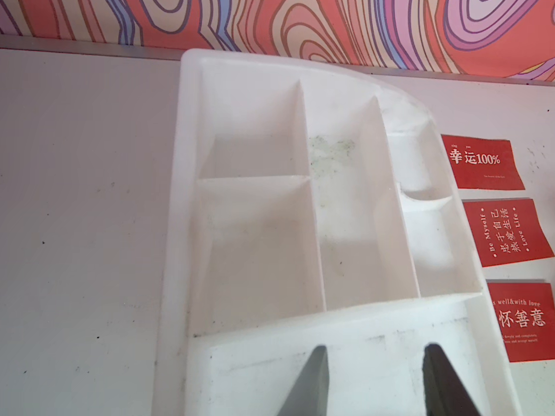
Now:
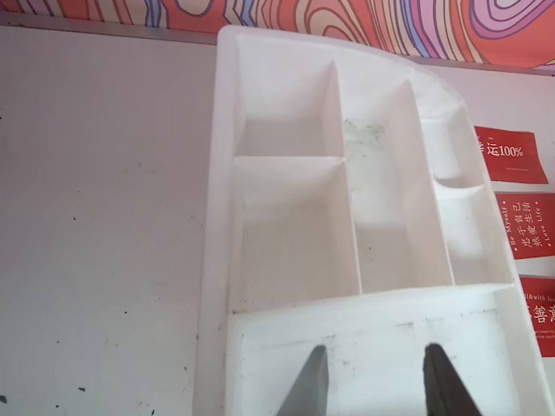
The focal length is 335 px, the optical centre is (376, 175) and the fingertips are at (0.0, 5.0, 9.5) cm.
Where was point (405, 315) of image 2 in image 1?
[376, 328]
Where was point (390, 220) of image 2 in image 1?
[361, 234]
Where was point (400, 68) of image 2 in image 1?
[366, 85]
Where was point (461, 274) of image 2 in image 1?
[429, 285]
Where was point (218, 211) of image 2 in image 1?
[179, 234]
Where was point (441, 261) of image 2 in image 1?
[408, 273]
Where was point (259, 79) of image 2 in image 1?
[225, 100]
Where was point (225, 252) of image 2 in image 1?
[185, 276]
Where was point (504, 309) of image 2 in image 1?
[474, 318]
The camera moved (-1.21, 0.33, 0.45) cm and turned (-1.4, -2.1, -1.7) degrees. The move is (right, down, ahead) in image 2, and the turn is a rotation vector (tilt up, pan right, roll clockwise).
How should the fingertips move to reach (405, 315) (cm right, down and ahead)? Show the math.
In image 1: (376, 328)
Lens distortion: small
With the camera's turn undone = (376, 328) rotated by (1.4, 2.1, 1.7) degrees = (384, 318)
Disparity in x = 384 - 405 = -21 px
Pixels from centre = 384 - 376 = 8 px
Depth = (focal length * move right - pixels from centre * move ahead) / disparity = (335 * (-1.21) - 8 * 0.45) / (-21) = (-405.35 - 3.6) / (-21) = -408.95 / (-21) = 19.5 cm
Right of the camera ≈ 1.7 cm
Down from the camera ≈ 7.6 cm
Offset = (right, down, depth) - fingertips = (1.7, 7.6, 19.5) - (0.0, 5.0, 9.5) = (1.7, 2.6, 10.0) cm
If I closed now, would that point be between the fingertips? no
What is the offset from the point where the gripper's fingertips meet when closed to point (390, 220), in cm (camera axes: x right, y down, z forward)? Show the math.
In image 1: (361, 234)
Lens distortion: small
With the camera's turn undone = (361, 234) rotated by (1.4, 2.1, 1.7) degrees = (372, 225)
Disparity in x = 372 - 390 = -18 px
Pixels from centre = 372 - 376 = -4 px
Depth = (focal length * move right - pixels from centre * move ahead) / disparity = (335 * (-1.21) - (-4) * 0.45) / (-18) = (-405.35 - (-1.8)) / (-18) = -403.55 / (-18) = 22.4 cm
Right of the camera ≈ 0.9 cm
Down from the camera ≈ 2.8 cm
Offset = (right, down, depth) - fingertips = (0.9, 2.8, 22.4) - (0.0, 5.0, 9.5) = (0.9, -2.2, 12.9) cm
If I closed now, would that point be between the fingertips? no
